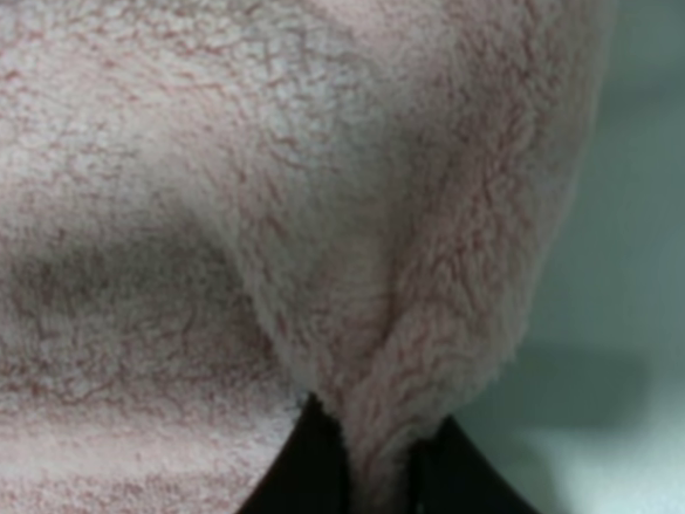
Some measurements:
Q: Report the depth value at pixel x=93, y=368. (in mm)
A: ~115 millimeters
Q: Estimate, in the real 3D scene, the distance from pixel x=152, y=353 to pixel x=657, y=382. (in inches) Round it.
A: ~3 inches
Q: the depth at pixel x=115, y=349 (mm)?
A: ~115 millimeters
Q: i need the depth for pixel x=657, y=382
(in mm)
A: ~106 millimeters
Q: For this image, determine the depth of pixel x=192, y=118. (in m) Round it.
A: ~0.10 meters
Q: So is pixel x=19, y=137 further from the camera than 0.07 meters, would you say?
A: yes
